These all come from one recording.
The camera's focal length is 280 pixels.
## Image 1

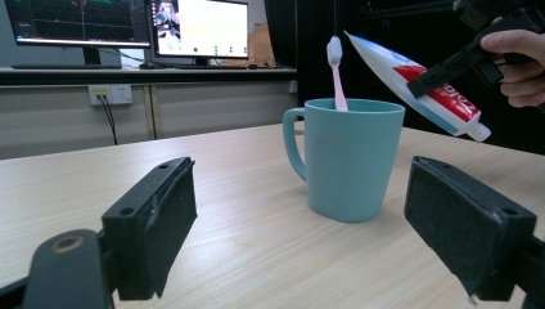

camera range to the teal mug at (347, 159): 22.7 cm.
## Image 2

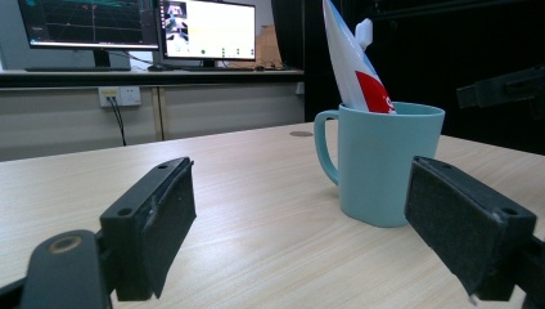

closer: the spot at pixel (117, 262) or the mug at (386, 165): The spot at pixel (117, 262).
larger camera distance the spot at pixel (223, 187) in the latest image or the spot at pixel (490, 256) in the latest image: The spot at pixel (223, 187) in the latest image.
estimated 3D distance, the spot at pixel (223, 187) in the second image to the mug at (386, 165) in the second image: 17.9 cm.
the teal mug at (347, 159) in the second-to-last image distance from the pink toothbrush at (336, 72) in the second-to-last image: 11.5 cm.
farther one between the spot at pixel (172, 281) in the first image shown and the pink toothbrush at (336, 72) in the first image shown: The pink toothbrush at (336, 72) in the first image shown.
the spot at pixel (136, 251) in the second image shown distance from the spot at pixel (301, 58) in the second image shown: 199.3 cm.
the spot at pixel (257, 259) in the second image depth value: 20.5 cm.
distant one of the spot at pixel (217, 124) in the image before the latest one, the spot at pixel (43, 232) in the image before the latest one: The spot at pixel (217, 124) in the image before the latest one.
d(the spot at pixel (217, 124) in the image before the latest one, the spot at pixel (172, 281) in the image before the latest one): 151.6 cm.
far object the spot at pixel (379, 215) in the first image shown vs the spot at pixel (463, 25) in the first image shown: The spot at pixel (463, 25) in the first image shown.
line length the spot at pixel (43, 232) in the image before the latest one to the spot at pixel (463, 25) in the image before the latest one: 137.0 cm.
